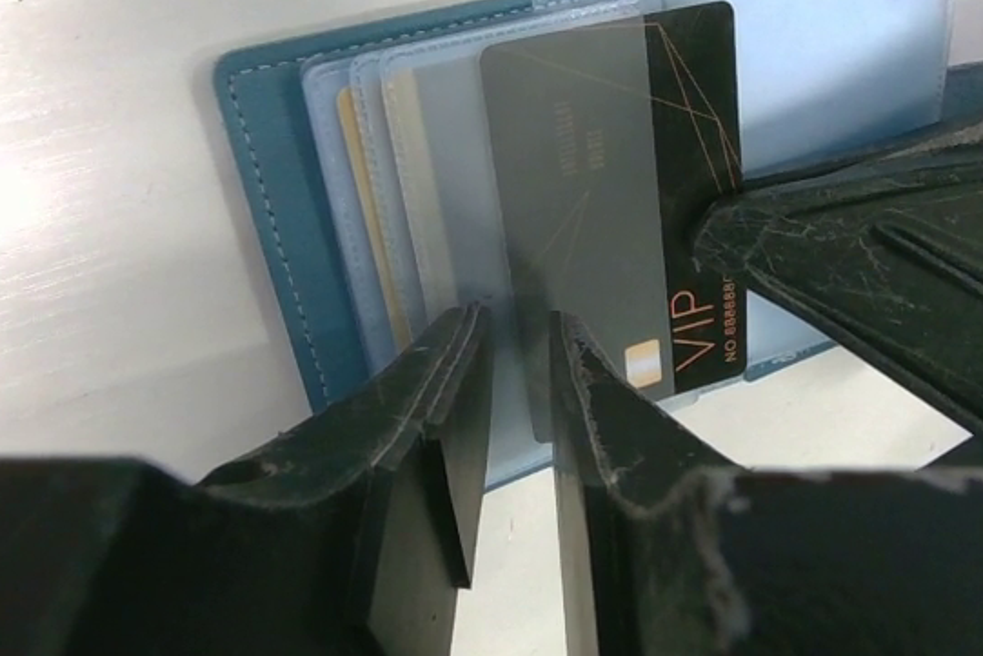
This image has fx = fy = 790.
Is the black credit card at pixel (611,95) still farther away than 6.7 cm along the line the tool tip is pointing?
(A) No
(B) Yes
A
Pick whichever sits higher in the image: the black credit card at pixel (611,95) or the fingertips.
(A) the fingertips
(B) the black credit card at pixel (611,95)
B
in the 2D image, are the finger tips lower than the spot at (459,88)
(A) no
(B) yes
B
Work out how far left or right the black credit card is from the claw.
1.8 cm to the right
